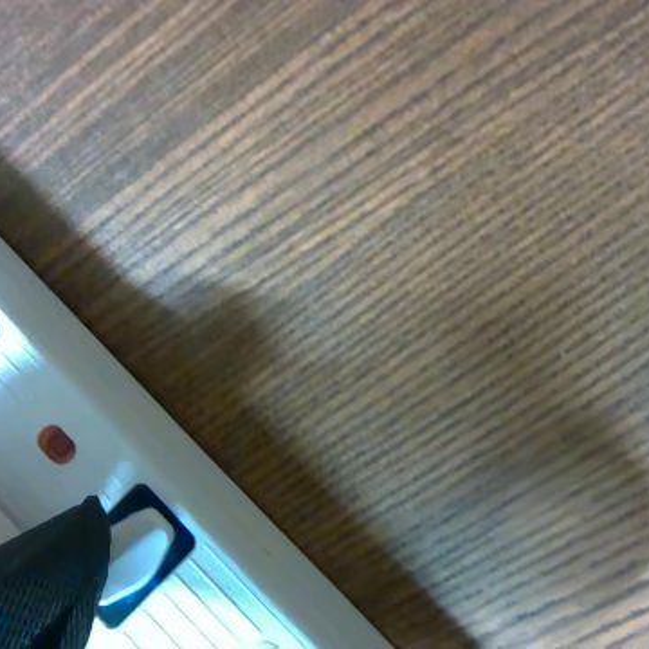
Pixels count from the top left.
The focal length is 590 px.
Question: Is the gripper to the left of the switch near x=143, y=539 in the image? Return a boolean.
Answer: false

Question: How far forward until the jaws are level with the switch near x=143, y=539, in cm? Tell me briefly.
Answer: About 0.6 cm along the axis.

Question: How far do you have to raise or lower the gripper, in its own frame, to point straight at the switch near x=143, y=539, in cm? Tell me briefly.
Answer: It's 0.7 cm down.

